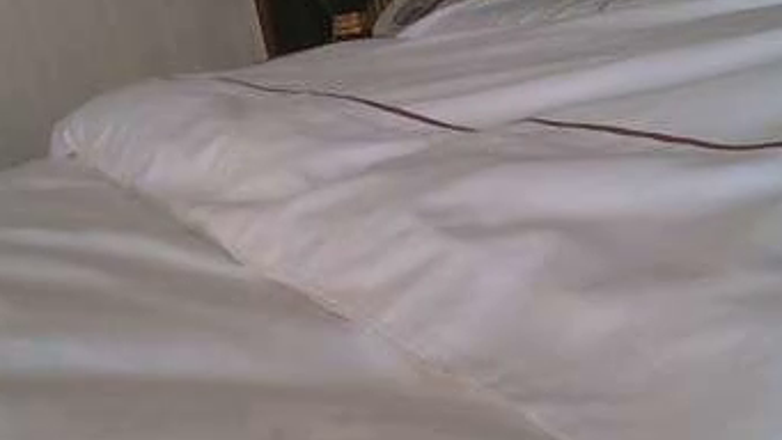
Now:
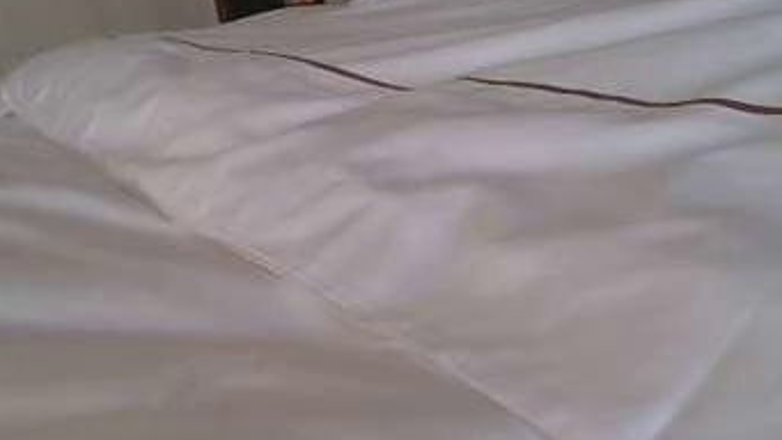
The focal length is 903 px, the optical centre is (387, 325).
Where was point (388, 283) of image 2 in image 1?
[467, 332]
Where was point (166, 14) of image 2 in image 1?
[215, 48]
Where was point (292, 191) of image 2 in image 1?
[364, 237]
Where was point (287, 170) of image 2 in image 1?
[358, 216]
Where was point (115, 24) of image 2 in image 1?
[167, 59]
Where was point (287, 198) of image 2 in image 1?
[359, 244]
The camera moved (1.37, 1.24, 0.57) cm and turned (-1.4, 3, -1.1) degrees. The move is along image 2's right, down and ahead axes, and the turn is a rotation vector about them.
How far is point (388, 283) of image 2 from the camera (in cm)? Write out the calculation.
Match in image 1: (467, 332)
Lens distortion: small
Without the rotation = (467, 332) rotated by (1.4, -3, 1.1) degrees = (420, 311)
Shift in x = 420 - 388 = 32 px
Pixels from centre = 420 - 387 = 33 px
Depth = (focal length × move right - pixels from centre × move ahead) / shift = (903 × 1.37 - 33 × 0.57) / 32 = (1237.11 - 18.81) / 32 = 1218.3 / 32 = 38.1 cm
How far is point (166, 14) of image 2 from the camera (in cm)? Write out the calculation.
Match in image 1: (215, 48)
Lens distortion: small
Without the rotation = (215, 48) rotated by (1.4, -3, 1.1) degrees = (170, 17)
Shift in x = 170 - 166 = 4 px, too small to triangulate
Depth by eye ≈ 338.3 cm
